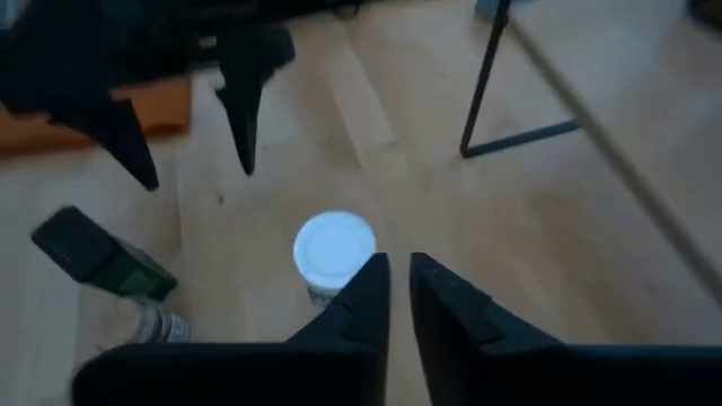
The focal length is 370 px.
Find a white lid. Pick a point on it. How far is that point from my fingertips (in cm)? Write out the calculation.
Where the fingertips would meet: at (398, 267), depth ≈ 10.9 cm
White lid: at (334, 246), depth ≈ 19.9 cm
Forward = object depth - fingertip depth = 19.9 - 10.9 = 9.0 cm
Right of the fingertips ≈ -2.6 cm
Down from the fingertips ≈ 0.4 cm
Straight-line distance = √(forward² + right² + down²) = √(9.0² + (-2.6)² + 0.4²) = 9.4 cm
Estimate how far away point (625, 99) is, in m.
0.193
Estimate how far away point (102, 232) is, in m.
0.235
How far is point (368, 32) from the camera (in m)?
0.451
